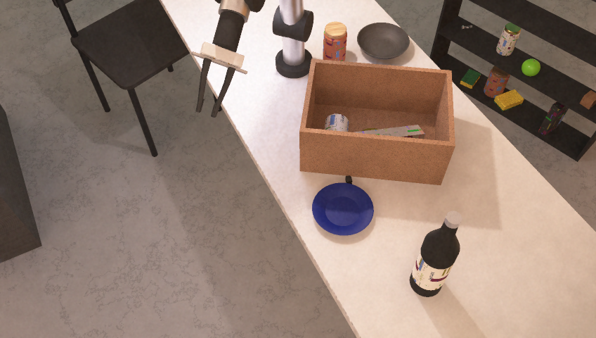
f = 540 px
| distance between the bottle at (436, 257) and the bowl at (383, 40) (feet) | 2.9 |
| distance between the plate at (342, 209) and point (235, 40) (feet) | 1.7 |
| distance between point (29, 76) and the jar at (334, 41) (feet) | 6.1 |
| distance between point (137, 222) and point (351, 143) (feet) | 4.1 |
